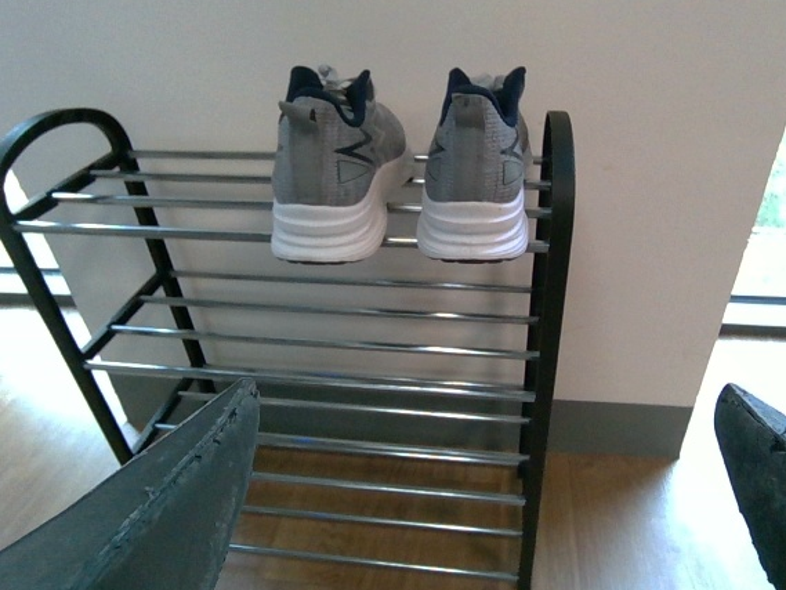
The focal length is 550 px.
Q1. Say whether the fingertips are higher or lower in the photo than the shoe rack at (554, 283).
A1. lower

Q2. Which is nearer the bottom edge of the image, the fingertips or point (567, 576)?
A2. point (567, 576)

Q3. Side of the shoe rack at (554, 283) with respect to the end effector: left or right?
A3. right

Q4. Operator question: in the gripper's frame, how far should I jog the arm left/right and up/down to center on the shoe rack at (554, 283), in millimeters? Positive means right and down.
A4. [81, 158]

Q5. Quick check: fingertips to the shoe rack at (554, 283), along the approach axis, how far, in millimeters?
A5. 304

